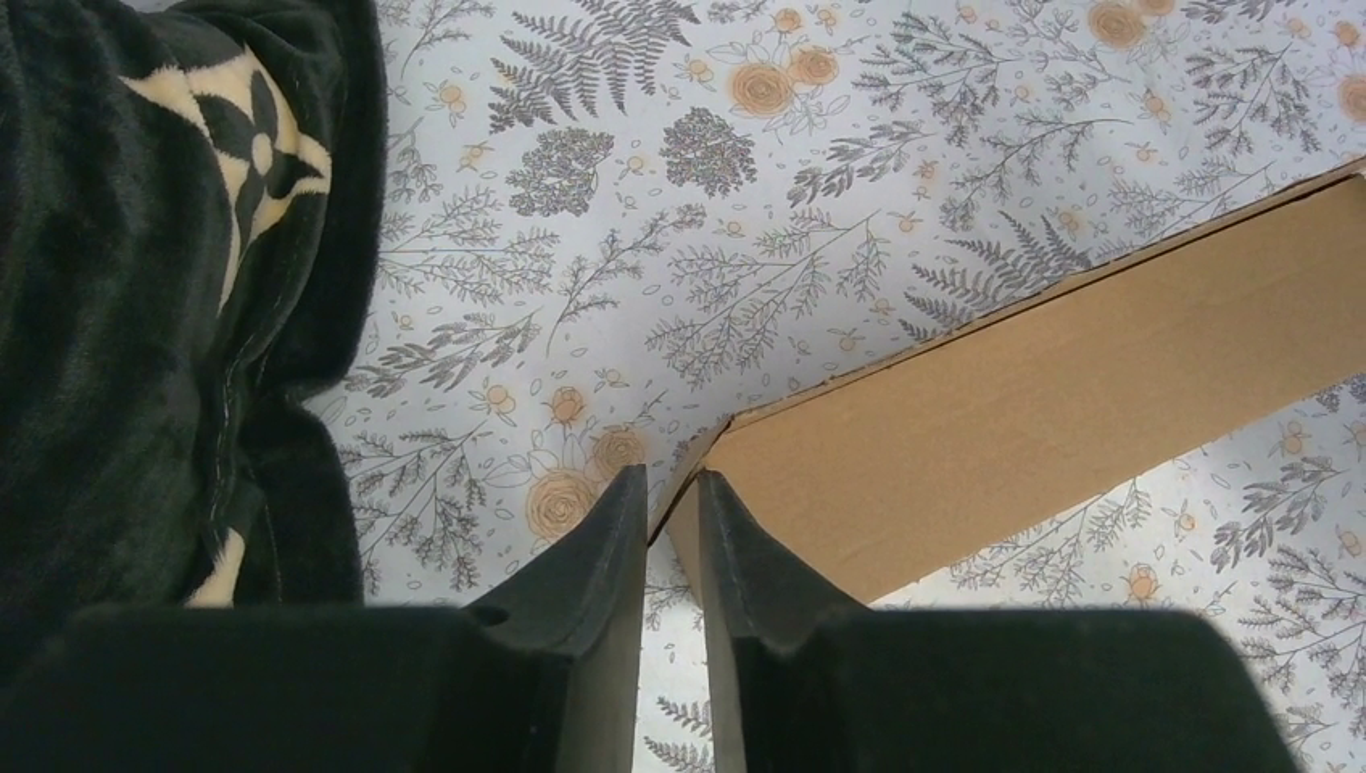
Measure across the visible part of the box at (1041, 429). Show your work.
Actual size: about 6.1 cm
Edges: (994, 314), (1072, 505)
Size in pixels = sqrt((1072 - 994)^2 + (505 - 314)^2) = 206 px
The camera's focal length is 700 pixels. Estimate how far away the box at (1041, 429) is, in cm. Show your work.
Depth = focal length * actual size / size in pixels = 700 * 6.1 / 206 = 20.7 cm
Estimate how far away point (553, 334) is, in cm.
39.2
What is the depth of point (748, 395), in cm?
39.3
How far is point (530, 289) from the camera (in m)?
0.397
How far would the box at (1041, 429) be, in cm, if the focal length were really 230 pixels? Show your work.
Depth = focal length * actual size / size in pixels = 230 * 6.1 / 206 = 6.8 cm
